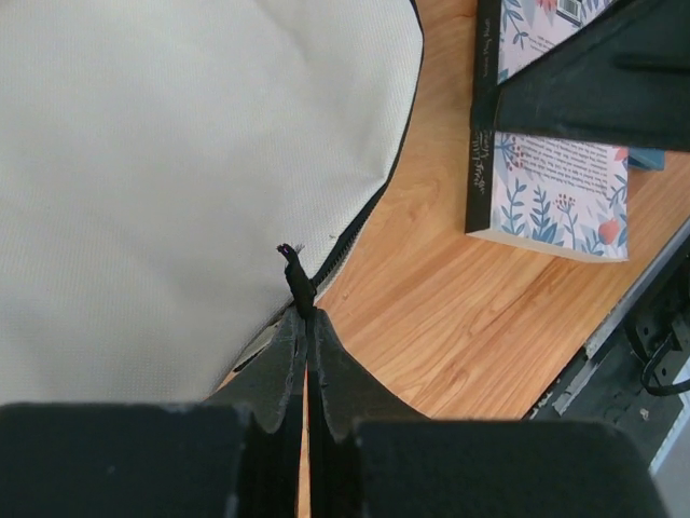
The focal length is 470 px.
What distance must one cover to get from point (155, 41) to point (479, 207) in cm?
20.4

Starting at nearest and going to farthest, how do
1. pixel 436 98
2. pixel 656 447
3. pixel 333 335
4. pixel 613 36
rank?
pixel 333 335 < pixel 613 36 < pixel 436 98 < pixel 656 447

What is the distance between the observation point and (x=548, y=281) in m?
0.344

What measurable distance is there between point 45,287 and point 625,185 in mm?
372

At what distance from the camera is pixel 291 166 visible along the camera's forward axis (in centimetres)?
19.4

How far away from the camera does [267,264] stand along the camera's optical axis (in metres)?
0.193

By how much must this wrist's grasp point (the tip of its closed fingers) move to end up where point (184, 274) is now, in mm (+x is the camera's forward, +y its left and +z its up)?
(37, 53, 13)

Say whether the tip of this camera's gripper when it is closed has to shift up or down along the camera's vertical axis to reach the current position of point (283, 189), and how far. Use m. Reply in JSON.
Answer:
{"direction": "up", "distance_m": 0.048}

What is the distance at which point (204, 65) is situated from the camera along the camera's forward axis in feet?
0.612

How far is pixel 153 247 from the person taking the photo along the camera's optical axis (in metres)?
0.183

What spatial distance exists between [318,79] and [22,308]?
152 millimetres

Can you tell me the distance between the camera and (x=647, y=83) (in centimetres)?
14.8

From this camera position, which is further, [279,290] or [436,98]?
[436,98]

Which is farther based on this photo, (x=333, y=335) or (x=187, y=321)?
(x=187, y=321)

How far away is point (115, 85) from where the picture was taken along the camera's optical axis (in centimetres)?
18.5

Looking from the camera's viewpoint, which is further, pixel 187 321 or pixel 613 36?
pixel 187 321

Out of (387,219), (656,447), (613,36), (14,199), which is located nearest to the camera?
(613,36)

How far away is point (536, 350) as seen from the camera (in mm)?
332

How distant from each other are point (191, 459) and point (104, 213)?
0.176 metres

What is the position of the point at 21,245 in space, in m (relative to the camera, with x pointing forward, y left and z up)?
(0.173, 0.127, 0.005)

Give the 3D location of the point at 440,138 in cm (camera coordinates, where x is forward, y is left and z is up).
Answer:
(30.1, -6.0, 7.6)

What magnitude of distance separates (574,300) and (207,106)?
11.73 inches

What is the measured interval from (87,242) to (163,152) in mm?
47

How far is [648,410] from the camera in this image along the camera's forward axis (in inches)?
15.13

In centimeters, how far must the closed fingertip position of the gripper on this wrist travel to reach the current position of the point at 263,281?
5.0

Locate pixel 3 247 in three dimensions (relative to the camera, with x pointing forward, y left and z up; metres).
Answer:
(0.170, 0.133, 0.004)

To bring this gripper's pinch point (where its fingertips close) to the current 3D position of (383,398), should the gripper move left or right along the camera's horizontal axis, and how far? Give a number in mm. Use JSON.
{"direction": "right", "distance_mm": 19}
